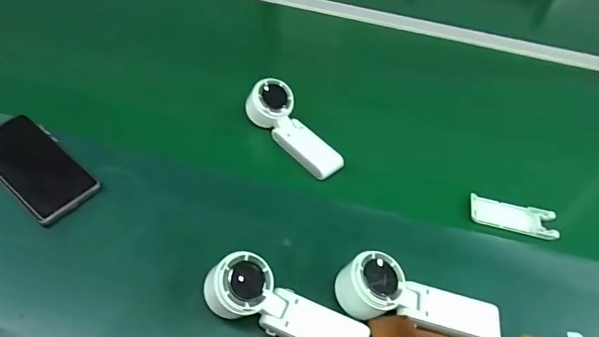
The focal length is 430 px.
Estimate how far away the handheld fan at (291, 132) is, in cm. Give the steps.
Edges: (255, 84), (326, 179)
Actual span ~ 16.4 cm
Span in pixels = sqrt((326 - 255)**2 + (179 - 84)**2) = 119 px
Depth = focal length * actual span / span in pixels = 430 * 16.4 / 119 = 59.3 cm
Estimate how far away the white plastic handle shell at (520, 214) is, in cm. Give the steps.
Edges: (470, 211), (559, 232)
Actual span ~ 11.6 cm
Span in pixels = sqrt((559 - 470)**2 + (232 - 211)**2) = 91 px
Depth = focal length * actual span / span in pixels = 430 * 11.6 / 91 = 54.8 cm
